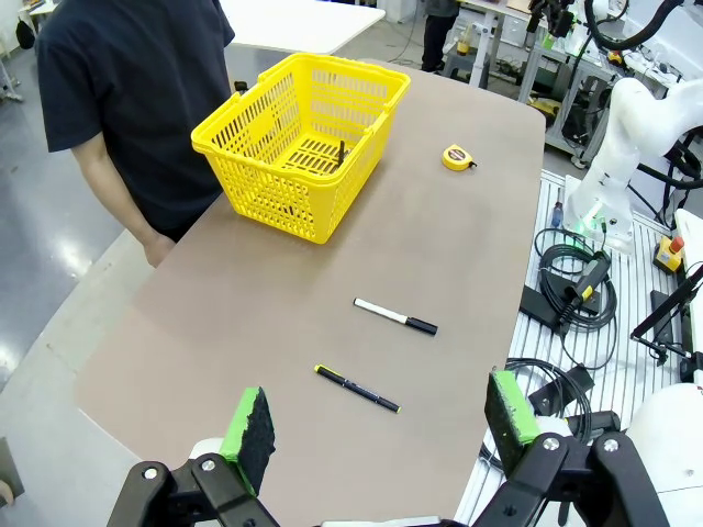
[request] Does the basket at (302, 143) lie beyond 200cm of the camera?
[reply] no
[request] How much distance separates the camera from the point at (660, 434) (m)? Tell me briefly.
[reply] Seen from the camera, the point at (660, 434) lies at a depth of 0.323m.
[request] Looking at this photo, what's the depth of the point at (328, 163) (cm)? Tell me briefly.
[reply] The point at (328, 163) is at a depth of 80.7cm.
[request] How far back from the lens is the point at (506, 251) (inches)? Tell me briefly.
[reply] Relative to the camera, the point at (506, 251) sits at a depth of 27.6in.
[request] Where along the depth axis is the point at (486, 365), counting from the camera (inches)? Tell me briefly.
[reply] The z-distance from the camera to the point at (486, 365) is 22.5in.
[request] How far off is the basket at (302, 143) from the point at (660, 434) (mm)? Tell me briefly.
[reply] From the point at (660, 434) to the basket at (302, 143) it is 834mm.
